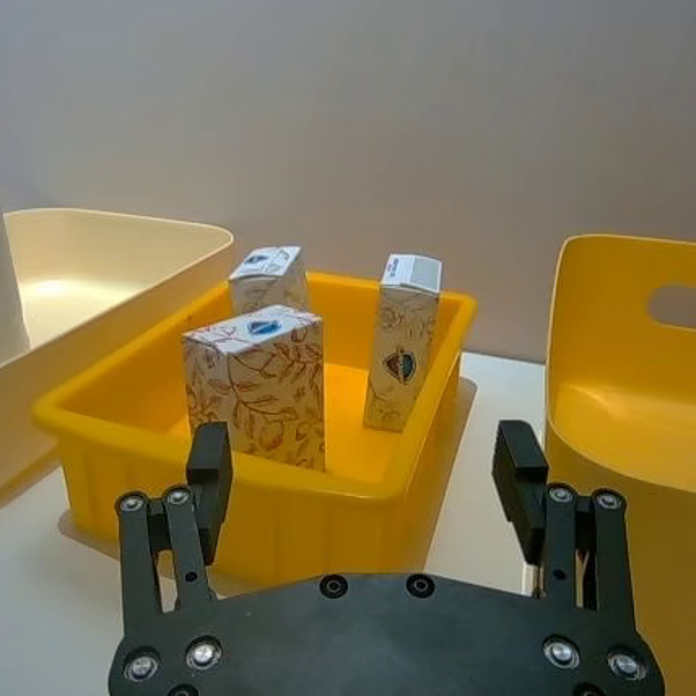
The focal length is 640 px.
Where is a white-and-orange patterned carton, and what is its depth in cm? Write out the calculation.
Location: (251, 363)
Endpoints: (186, 389), (323, 387)
Size in the image = sqrt((323 - 186)^2 + (389 - 387)^2) = 137 px
Physical size ≈ 6.9 cm
Depth = focal length * physical size / size in the image = 640 * 6.9 / 137 = 32.2 cm
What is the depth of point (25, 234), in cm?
62.2
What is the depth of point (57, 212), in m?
0.63
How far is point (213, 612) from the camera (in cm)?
11.5
